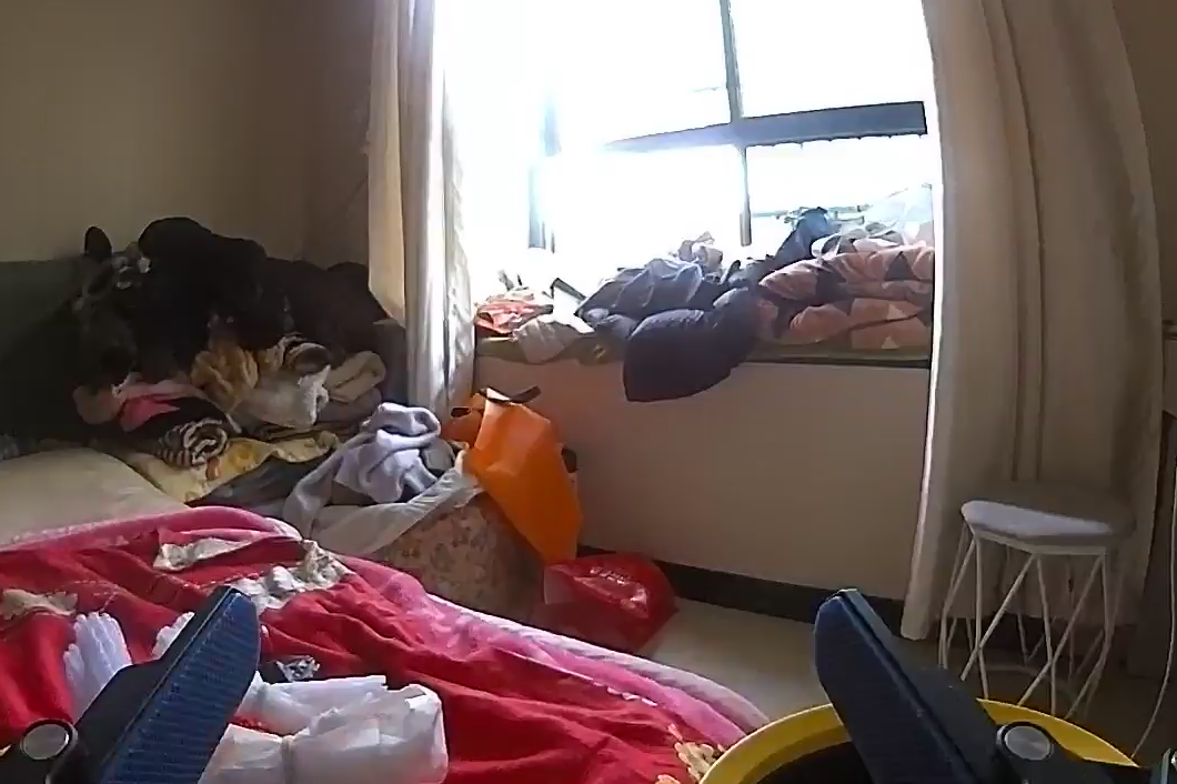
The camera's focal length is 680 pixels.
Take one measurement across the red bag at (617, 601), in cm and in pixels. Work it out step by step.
True span ≈ 34.3 cm
Opposite edges: (543, 592), (675, 609)
Span in pixels = √((675 - 543)² + (609 - 592)²) = 133 px
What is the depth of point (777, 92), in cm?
213.0
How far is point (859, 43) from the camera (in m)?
1.904
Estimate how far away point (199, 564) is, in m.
0.687
